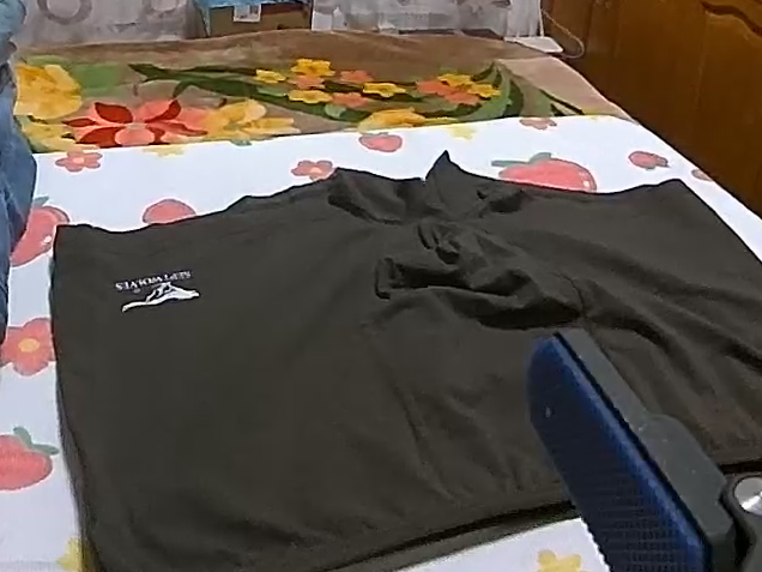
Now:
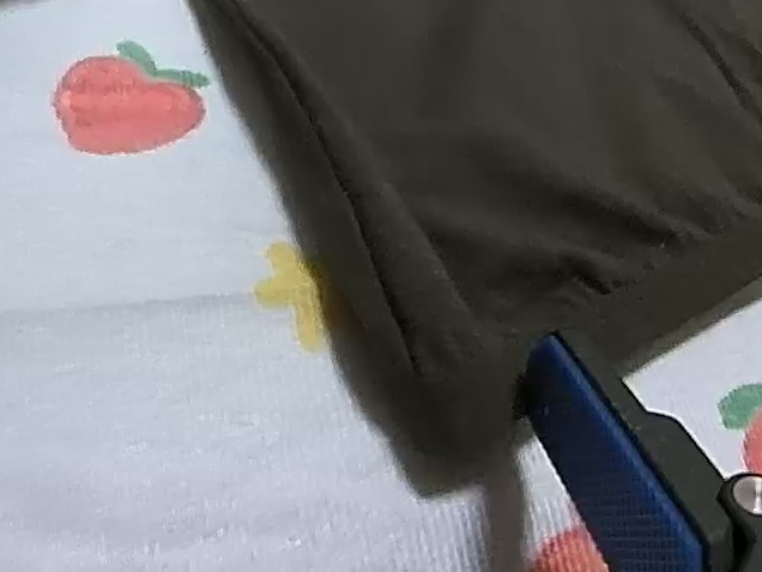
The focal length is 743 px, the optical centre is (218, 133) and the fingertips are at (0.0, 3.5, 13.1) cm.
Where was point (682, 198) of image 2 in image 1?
[323, 518]
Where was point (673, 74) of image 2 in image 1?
[365, 431]
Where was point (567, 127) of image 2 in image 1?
[258, 479]
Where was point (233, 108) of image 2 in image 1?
[66, 468]
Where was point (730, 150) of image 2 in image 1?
[385, 483]
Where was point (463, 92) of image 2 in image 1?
[193, 462]
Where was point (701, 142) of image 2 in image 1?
[366, 478]
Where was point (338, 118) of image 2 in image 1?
[100, 483]
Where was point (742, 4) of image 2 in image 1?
[457, 362]
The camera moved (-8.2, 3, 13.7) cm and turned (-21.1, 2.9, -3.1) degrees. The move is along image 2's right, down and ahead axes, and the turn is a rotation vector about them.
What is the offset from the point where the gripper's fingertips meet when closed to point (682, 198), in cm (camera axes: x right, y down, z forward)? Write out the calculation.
In image 1: (323, 518)
Lens distortion: too large to triangulate
Depth ≈ 14.1 cm
Right of the camera ≈ 10.3 cm
Down from the camera ≈ 1.4 cm
Offset = (right, down, depth) - fingertips = (10.3, 1.4, 14.1) - (0.0, 3.5, 13.1) = (10.3, -2.1, 1.0) cm
Is that point where the fingertips would close? no
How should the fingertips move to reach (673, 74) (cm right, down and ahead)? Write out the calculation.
In image 1: (365, 431)
Lens distortion: too large to triangulate
Depth ≈ 17.2 cm
Right of the camera ≈ 12.3 cm
Down from the camera ≈ -1.6 cm
Offset = (right, down, depth) - fingertips = (12.3, -1.6, 17.2) - (0.0, 3.5, 13.1) = (12.3, -5.1, 4.1) cm
Is that point where the fingertips would close? no
